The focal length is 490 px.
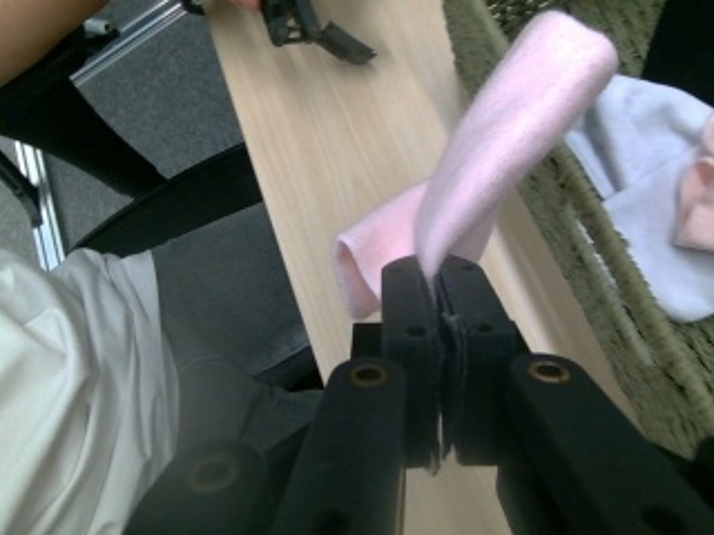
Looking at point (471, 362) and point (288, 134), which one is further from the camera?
point (288, 134)

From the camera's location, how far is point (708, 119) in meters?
0.25

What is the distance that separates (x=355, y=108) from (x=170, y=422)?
300mm

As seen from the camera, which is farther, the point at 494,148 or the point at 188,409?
the point at 188,409

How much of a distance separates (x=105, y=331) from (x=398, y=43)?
330 mm

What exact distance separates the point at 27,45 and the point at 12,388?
27.8 centimetres

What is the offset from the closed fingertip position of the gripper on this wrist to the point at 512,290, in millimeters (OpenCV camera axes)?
(83, 6, 189)

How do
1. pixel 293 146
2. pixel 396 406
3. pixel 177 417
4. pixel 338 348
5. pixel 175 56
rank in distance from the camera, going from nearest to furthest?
1. pixel 396 406
2. pixel 338 348
3. pixel 293 146
4. pixel 177 417
5. pixel 175 56

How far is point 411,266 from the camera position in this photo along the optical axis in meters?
0.12

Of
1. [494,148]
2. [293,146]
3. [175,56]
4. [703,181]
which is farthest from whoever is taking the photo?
[175,56]

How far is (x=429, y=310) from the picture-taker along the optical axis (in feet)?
0.29

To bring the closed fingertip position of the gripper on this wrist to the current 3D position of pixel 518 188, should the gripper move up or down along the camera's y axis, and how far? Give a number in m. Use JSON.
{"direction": "up", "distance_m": 0.059}

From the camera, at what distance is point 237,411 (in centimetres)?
44.3

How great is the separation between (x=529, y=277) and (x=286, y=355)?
264mm

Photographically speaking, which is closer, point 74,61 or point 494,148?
point 494,148

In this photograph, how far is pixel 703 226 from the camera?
240 mm

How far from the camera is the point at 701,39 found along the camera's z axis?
0.913 feet

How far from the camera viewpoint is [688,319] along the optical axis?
0.25m

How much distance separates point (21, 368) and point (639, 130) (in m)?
0.44

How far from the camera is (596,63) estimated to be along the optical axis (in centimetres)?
8.9

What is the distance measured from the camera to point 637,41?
0.975 ft

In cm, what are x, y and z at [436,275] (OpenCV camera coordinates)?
(1.9, 0.2, 11.4)

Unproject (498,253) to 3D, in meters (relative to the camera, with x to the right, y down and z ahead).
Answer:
(0.092, -0.009, 0.307)

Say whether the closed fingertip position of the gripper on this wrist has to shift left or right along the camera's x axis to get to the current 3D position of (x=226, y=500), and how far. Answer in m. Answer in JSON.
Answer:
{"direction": "left", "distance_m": 0.029}

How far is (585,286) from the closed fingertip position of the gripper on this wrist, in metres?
0.17

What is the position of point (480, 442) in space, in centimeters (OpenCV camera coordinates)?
(2.1, 3.0, 8.0)

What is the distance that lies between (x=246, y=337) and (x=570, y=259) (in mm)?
313
